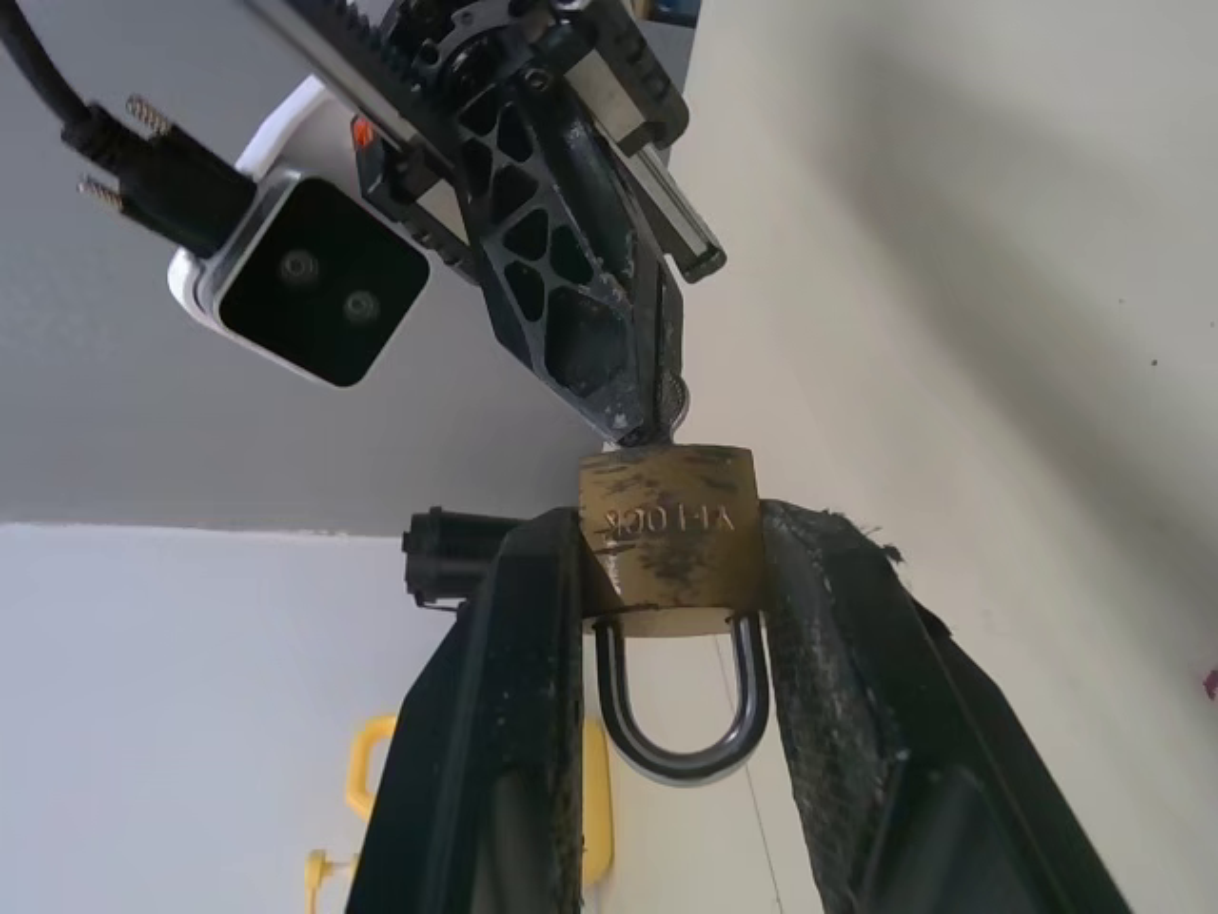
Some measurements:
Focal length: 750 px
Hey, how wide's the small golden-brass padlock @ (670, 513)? 2.1 cm, roughly.
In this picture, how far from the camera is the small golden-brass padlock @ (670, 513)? Maybe 9.3 cm.
